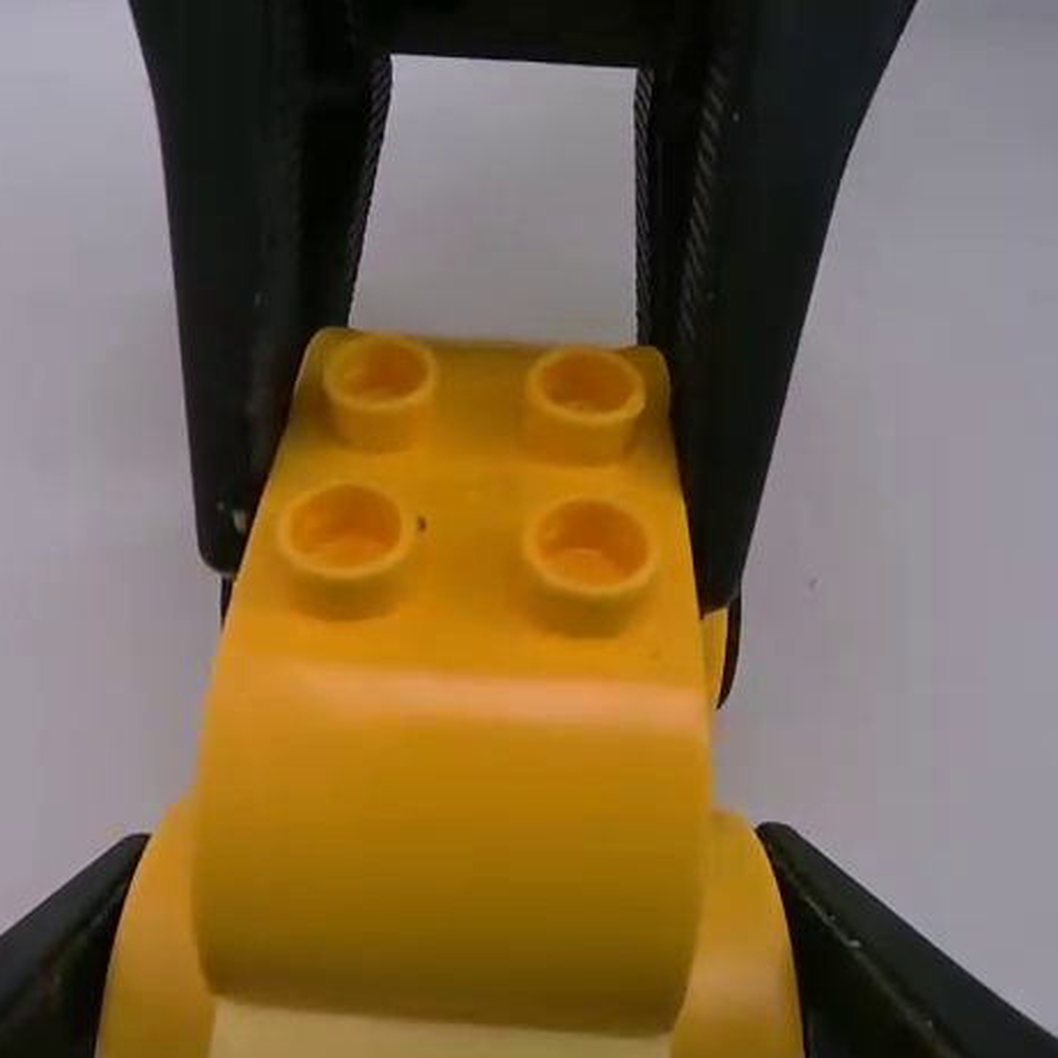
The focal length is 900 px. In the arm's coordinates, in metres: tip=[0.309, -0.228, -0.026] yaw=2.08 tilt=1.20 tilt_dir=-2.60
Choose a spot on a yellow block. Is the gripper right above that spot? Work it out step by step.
Yellow block: at (453, 792)
Where the gripper would land: (460, 880)
Error right in the image ≈ 0.002 m
Error up in the image ≈ -0.010 m (measured parallel to the ground, though from here the point appears above the landing spot)
Image right, in the arm's axes = (cos(yaw), sin(yaw)) = (cos(2.08), sin(2.08)) = (-0.487, 0.873)
Image up, in the arm's axes = (-sin(yaw), cos(yaw)) = (-0.873, -0.487)
Move = error right · image right + error up · image up = 0.002 · (-0.487, 0.873) + (-0.010) · (-0.873, -0.487) = (0.008, 0.007) m
Target = tip + move = (0.309, -0.228) + (0.008, 0.007) = (0.317, -0.221) m
Length of the move = √(0.008² + 0.007²) = 0.011 m
Lined up (within 0.02 m)? 0.011 < 0.02, so yes
